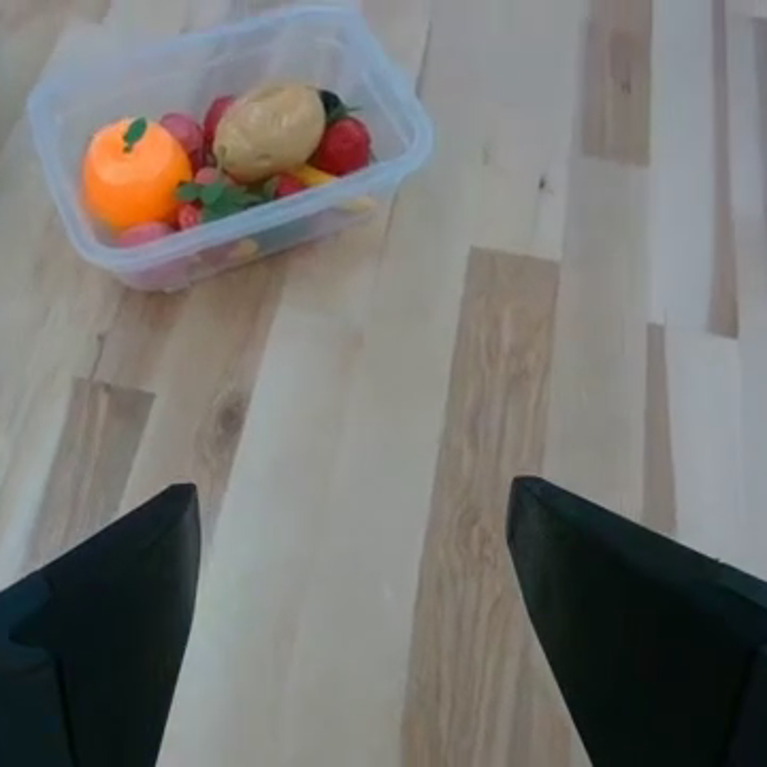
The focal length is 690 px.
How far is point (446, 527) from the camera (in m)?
0.295
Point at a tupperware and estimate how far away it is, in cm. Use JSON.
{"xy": [312, 45], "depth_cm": 38.1}
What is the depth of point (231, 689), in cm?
27.0
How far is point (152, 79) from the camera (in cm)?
35.4
